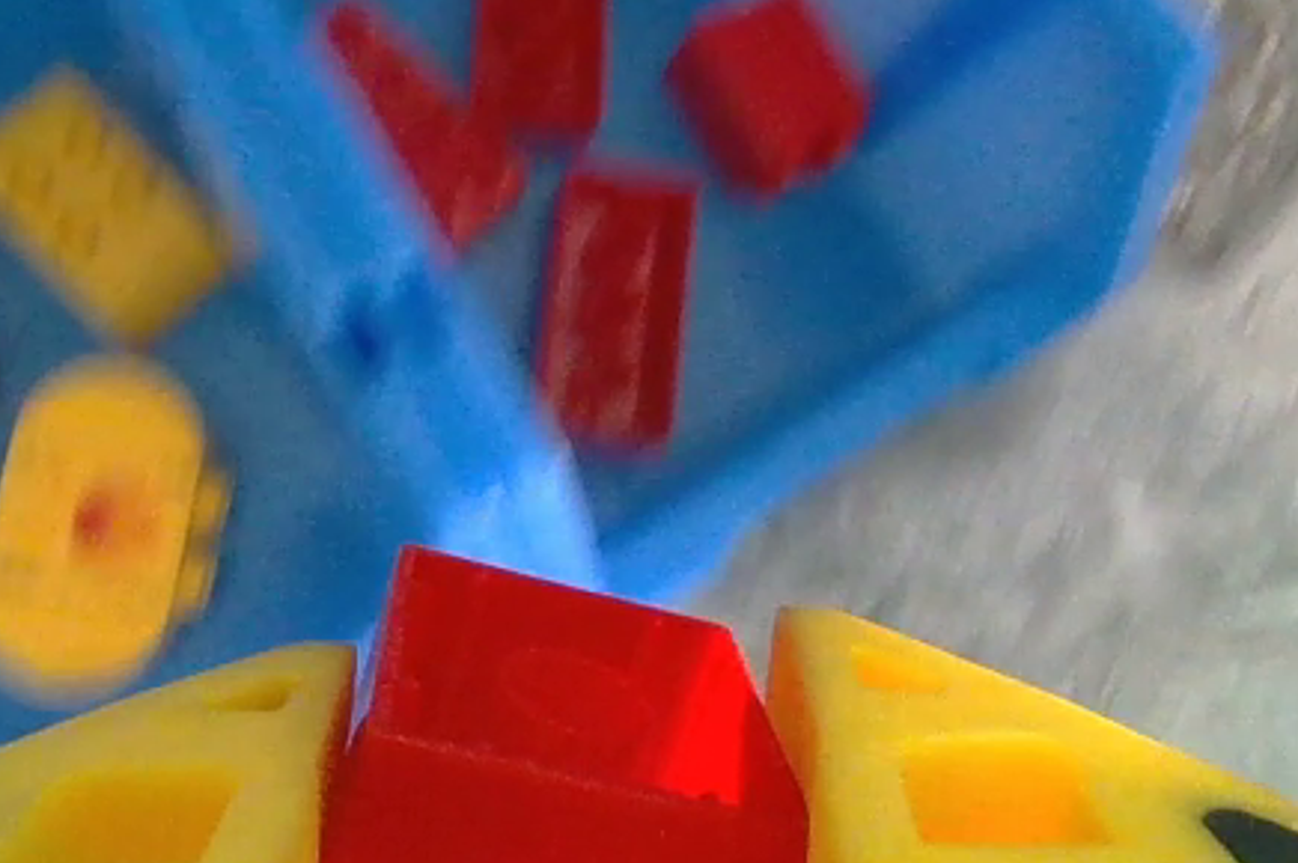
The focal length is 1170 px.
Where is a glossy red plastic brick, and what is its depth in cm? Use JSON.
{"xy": [462, 162], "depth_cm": 27.7}
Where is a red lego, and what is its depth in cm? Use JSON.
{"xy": [567, 796], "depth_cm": 7.3}
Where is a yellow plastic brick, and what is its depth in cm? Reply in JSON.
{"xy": [105, 215], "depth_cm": 26.2}
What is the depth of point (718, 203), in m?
0.305
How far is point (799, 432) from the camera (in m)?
0.237
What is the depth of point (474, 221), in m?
0.275
